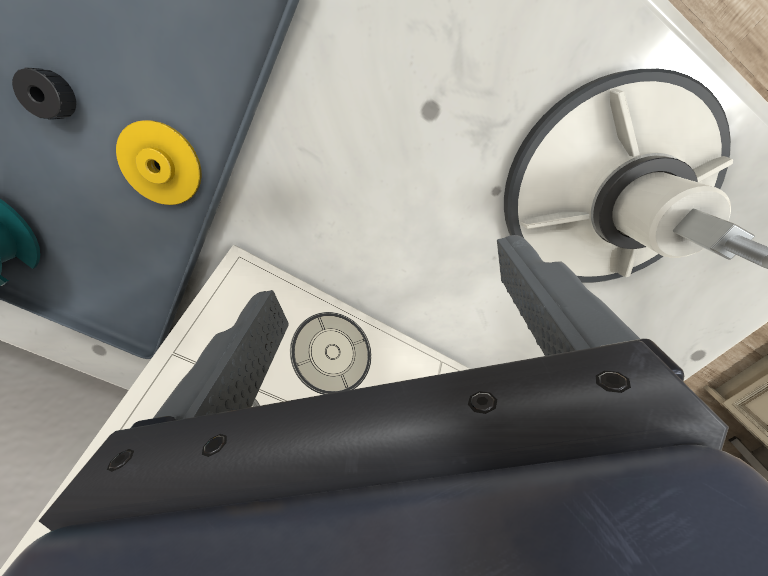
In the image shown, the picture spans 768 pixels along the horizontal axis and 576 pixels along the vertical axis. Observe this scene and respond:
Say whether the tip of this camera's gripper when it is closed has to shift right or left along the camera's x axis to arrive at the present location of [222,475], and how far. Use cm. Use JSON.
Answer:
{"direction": "left", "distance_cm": 2.8}

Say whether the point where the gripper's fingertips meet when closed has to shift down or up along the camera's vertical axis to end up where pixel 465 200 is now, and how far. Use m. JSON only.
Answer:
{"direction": "up", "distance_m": 0.065}

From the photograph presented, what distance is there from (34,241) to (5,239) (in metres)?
0.017

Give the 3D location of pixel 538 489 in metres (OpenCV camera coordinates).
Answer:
(0.020, 0.026, 0.044)

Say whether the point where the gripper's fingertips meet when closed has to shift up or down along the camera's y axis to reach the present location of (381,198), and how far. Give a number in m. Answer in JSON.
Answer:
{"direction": "up", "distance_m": 0.067}

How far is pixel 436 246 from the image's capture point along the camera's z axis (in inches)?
11.24

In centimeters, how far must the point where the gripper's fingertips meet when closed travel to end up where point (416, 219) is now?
13.2

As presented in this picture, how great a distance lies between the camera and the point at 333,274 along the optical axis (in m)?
0.300

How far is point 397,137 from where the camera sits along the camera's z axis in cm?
24.6

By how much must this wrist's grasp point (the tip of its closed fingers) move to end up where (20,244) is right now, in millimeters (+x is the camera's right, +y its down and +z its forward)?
(-291, -33, 123)

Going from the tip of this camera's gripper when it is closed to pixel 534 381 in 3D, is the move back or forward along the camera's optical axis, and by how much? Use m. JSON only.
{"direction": "back", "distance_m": 0.096}

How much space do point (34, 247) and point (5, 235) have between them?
0.018m

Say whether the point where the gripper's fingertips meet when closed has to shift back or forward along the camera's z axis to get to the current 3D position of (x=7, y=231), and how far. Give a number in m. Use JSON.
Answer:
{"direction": "forward", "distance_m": 0.115}

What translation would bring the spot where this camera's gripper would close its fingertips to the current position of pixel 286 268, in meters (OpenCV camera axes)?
(-0.084, -0.015, 0.142)

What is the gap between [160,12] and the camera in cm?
21.1

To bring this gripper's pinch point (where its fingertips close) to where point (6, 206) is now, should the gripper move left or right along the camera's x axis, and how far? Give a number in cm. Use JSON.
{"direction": "left", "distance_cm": 28.3}

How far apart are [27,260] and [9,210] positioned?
45 mm

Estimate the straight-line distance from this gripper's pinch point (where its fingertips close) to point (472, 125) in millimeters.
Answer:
153

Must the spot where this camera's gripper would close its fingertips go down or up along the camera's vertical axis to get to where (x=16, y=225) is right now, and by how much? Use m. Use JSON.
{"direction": "up", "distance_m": 0.047}

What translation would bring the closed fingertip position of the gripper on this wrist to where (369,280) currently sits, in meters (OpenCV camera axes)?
(-0.013, -0.005, 0.146)
